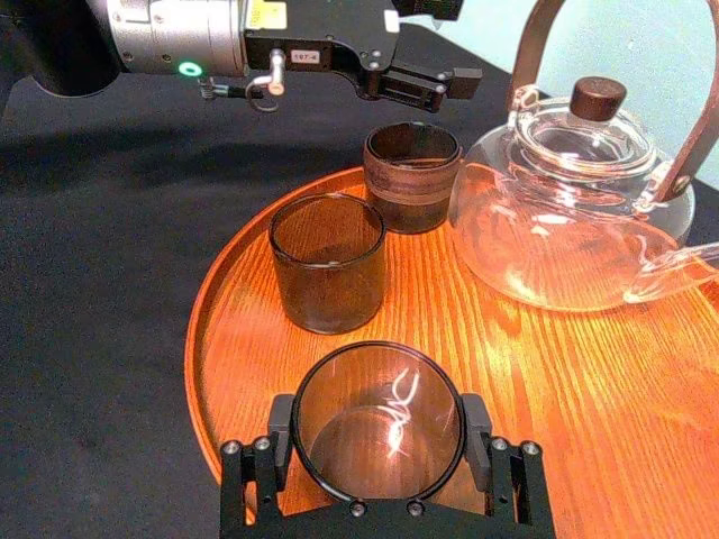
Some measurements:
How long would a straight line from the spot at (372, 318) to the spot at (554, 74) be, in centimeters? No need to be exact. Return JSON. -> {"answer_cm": 43}
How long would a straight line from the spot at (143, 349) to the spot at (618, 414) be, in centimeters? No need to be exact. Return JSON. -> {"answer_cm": 27}
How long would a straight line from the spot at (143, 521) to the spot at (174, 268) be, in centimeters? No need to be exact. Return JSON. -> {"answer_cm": 17}
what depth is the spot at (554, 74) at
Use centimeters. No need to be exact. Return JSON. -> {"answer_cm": 53}
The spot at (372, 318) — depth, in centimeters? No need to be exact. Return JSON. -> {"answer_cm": 28}
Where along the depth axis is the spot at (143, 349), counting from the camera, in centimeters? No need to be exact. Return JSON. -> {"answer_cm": 27}
